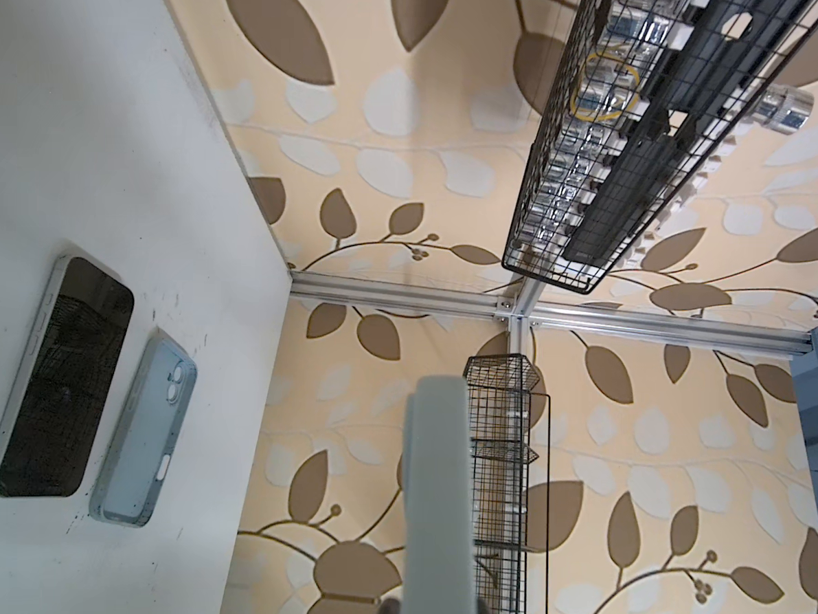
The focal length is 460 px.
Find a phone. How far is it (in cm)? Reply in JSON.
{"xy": [71, 356], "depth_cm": 31.2}
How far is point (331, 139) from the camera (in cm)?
54.5
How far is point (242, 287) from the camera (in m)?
0.59
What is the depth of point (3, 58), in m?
0.25
